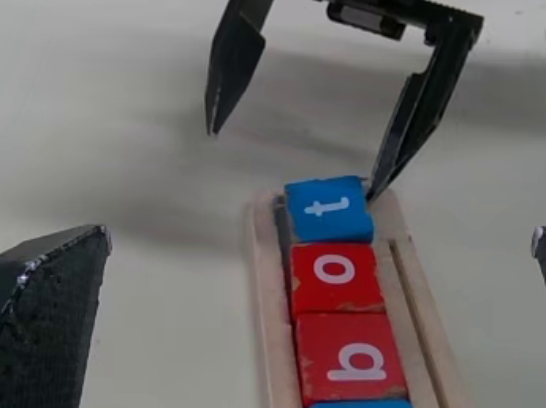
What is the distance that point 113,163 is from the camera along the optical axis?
266mm

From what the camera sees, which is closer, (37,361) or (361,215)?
(37,361)

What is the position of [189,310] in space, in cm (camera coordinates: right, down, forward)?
(-2.9, 3.7, 21.4)

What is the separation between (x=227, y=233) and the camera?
24.2cm

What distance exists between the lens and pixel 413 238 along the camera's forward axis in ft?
0.808

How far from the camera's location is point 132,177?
0.854 ft

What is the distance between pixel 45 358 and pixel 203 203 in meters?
0.179

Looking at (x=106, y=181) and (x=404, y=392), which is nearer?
(x=404, y=392)

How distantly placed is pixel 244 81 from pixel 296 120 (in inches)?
1.29

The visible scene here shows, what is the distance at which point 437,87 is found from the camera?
0.235 m

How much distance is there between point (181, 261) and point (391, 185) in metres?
0.099

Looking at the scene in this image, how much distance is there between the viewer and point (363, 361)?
194 millimetres

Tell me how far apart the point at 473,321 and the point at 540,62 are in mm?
212

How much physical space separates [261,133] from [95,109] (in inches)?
3.13

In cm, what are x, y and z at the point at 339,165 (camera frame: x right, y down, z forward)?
(2.9, -1.7, 27.7)

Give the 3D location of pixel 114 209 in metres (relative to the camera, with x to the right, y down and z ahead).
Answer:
(-0.063, 0.002, 0.246)

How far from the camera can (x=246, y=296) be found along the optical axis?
220 millimetres

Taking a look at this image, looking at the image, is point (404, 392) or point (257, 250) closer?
point (404, 392)

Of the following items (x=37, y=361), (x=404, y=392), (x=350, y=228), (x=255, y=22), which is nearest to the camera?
(x=37, y=361)

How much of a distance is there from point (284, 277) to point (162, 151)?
0.087 meters

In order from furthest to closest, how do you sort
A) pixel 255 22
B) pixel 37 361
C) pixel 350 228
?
pixel 255 22 > pixel 350 228 > pixel 37 361

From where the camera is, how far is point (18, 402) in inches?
2.67

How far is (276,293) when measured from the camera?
222mm
